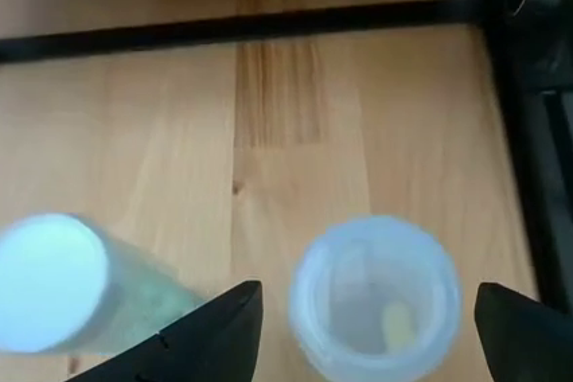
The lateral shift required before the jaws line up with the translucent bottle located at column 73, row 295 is 2.2 inches to the left.
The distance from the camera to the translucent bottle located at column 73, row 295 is 3.1 inches.
